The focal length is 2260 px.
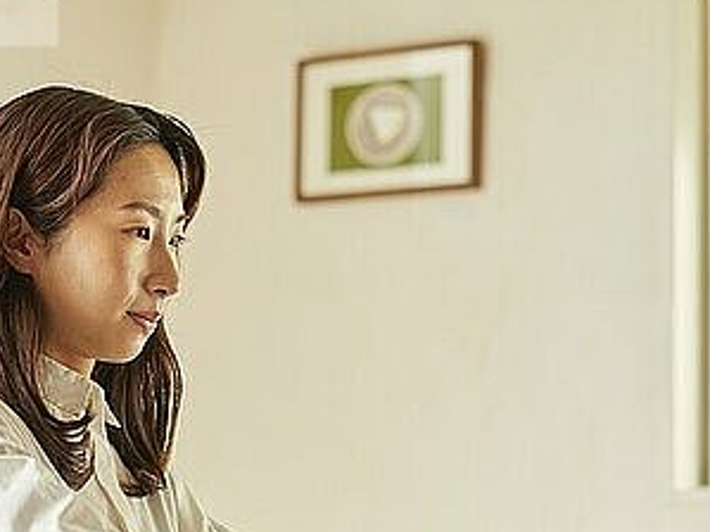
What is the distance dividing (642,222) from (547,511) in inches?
19.9

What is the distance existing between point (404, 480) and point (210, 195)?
0.67 meters

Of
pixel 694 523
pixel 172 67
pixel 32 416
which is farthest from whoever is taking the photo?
pixel 172 67

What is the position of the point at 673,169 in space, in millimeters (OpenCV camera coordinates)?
(525, -159, 3732)

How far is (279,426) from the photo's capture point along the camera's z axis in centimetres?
401

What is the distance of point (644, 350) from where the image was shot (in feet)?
12.2

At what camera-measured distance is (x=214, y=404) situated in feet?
13.4

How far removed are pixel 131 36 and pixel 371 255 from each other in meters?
0.64

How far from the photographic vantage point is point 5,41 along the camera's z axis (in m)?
3.89

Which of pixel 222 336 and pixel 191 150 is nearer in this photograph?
pixel 191 150

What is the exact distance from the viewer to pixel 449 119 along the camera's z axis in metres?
3.92

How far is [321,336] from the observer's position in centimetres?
400

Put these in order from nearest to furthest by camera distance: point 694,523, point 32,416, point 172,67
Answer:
point 32,416 → point 694,523 → point 172,67

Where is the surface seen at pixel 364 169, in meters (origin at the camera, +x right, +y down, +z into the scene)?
(0.02, -0.17, 3.98)

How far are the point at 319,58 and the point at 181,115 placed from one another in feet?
0.98

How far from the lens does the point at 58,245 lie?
2.03 meters

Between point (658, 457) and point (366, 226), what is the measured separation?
0.69 metres

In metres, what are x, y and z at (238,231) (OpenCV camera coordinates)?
(-0.21, -0.06, 4.11)

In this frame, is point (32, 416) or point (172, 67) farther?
point (172, 67)

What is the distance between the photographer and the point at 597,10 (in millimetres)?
3856

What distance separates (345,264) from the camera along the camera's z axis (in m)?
4.00

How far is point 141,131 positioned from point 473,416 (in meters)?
1.85

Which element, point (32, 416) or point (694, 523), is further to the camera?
point (694, 523)
